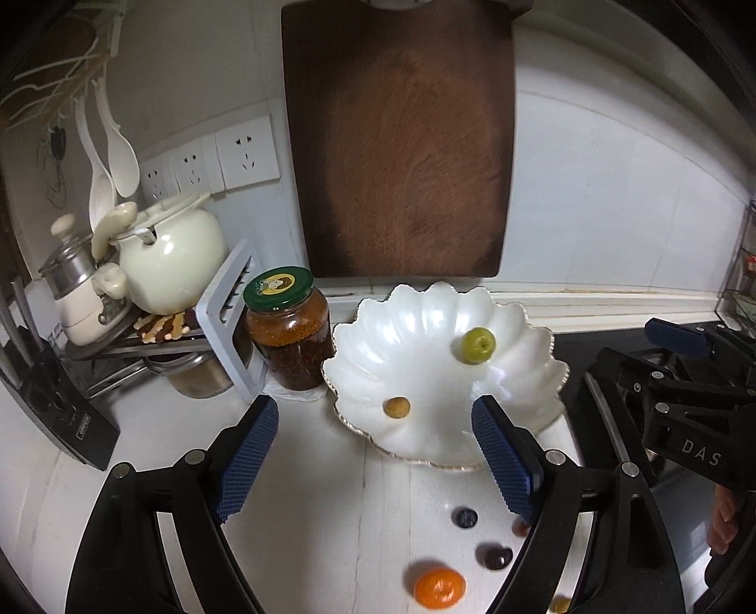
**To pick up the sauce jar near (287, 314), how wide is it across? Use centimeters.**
around 9.4 cm

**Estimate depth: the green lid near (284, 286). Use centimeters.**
around 30.6 cm

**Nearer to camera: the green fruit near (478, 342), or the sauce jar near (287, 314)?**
the sauce jar

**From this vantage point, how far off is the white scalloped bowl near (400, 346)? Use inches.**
around 15.9 in

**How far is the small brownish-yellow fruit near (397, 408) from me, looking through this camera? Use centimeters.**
around 31.3 cm

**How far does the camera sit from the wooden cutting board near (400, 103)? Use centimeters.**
around 25.4 cm

